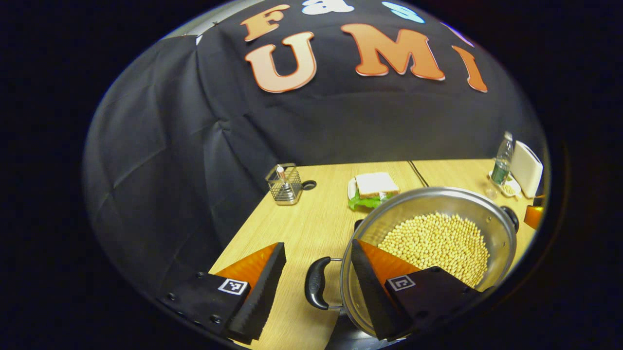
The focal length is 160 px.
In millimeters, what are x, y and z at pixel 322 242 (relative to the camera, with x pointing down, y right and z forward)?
(162, 25, 303)

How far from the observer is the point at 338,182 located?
50.1cm

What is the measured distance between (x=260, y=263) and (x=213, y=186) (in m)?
0.567

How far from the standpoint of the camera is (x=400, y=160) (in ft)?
1.786

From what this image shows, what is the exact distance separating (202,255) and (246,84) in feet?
2.742

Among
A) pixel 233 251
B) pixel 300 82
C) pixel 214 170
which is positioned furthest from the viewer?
pixel 214 170

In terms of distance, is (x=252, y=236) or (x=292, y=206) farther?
(x=292, y=206)

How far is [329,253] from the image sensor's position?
0.275 meters

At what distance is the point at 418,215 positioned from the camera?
21.0 cm

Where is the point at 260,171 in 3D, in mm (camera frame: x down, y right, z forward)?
(-27, -246, 713)

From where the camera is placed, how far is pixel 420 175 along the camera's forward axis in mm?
416

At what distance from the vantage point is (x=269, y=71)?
45.3cm

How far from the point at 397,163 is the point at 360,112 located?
0.258 m

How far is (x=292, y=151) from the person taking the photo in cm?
66.8

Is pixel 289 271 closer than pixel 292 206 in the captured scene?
Yes

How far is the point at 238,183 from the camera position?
0.654 meters

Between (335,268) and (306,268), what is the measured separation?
2.22 inches

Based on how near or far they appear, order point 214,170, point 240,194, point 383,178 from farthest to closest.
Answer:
point 240,194
point 214,170
point 383,178

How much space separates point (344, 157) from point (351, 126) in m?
0.153

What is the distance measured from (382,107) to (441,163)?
1.129ft

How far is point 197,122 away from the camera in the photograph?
18.16 inches

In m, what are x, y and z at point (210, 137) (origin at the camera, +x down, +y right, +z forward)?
(-0.185, -0.420, 0.525)

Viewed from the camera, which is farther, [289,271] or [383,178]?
[383,178]
